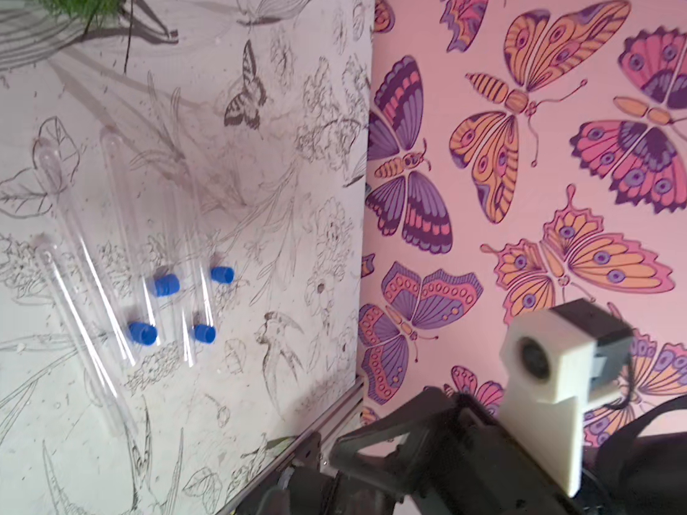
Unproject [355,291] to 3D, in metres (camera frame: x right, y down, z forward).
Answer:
(0.018, 0.059, 0.753)

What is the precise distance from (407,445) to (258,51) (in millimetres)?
386

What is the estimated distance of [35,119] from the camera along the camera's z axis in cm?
24.1

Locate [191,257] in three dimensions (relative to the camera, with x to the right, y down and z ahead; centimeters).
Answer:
(-13.6, 0.1, 36.4)

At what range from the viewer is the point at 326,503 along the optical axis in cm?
30.2

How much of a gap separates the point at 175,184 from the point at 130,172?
3.8cm

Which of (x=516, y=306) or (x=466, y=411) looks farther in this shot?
(x=516, y=306)

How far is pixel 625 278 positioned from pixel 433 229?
0.969ft

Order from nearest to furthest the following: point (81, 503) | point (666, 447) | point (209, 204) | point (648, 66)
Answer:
point (666, 447) < point (81, 503) < point (209, 204) < point (648, 66)

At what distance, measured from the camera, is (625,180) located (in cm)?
64.3

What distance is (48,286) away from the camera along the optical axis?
25.1cm

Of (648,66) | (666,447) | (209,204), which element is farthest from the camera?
(648,66)

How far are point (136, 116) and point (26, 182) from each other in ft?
0.310

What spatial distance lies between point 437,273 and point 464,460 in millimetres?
541

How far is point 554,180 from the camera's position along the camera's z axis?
2.223 feet

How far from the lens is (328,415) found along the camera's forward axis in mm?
682

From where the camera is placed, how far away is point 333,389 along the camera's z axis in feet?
2.285

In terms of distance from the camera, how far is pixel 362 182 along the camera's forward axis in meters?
0.745

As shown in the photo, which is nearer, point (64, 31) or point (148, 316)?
point (64, 31)

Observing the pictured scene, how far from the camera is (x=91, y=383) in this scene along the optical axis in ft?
0.923

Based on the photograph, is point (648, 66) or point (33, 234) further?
point (648, 66)

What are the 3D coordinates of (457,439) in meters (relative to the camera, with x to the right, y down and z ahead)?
(0.065, 0.100, 0.242)

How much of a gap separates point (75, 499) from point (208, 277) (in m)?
0.185
